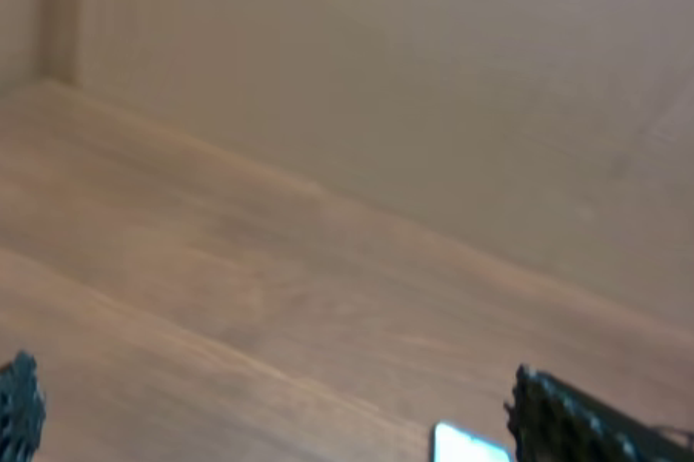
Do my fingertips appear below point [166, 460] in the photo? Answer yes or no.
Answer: No.
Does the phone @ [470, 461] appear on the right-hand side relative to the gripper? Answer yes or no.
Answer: Yes.
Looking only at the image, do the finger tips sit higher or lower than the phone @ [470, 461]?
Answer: Higher.
